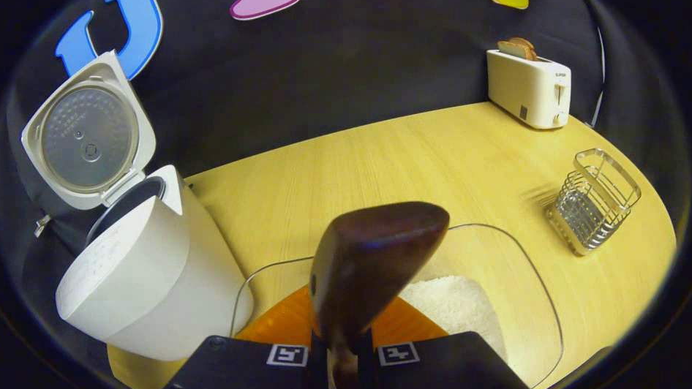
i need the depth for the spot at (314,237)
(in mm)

That's 330 millimetres.

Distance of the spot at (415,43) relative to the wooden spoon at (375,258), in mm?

Around 471 millimetres.

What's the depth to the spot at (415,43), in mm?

I'd say 351 millimetres.

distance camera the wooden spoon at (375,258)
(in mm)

57 millimetres from the camera.

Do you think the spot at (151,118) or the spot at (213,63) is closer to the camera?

The spot at (213,63) is the nearer one.

